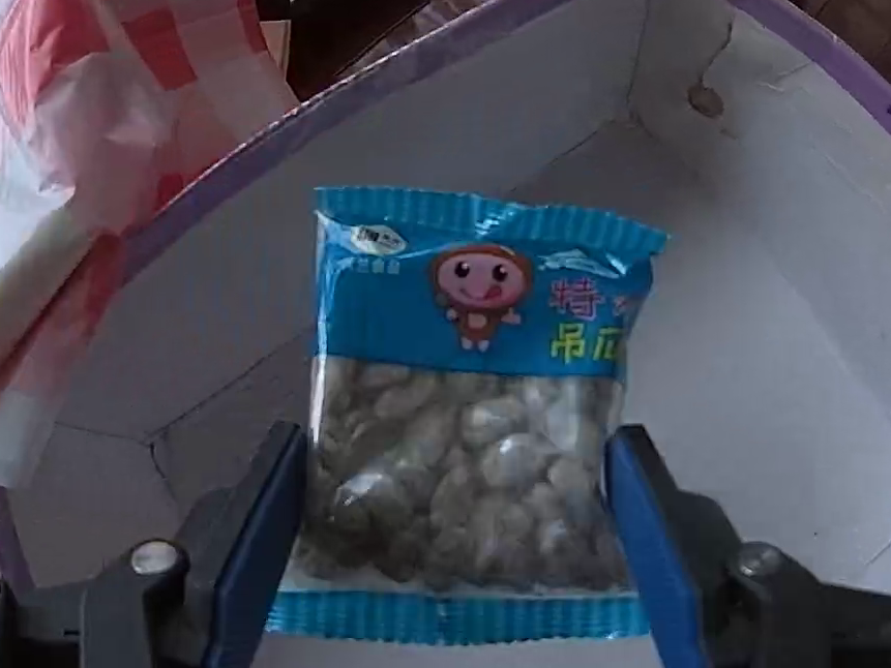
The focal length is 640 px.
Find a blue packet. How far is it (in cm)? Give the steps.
Position in the image: (467, 400)
Endpoints: (311, 384), (622, 403)
Size in pixels = sqrt((622 - 311)**2 + (403 - 384)**2) = 312 px
Actual size ~ 6.2 cm
Depth = focal length * actual size / size in pixels = 640 * 6.2 / 312 = 12.7 cm
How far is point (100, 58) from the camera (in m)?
0.17
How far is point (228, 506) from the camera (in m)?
0.09
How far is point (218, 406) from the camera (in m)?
0.26
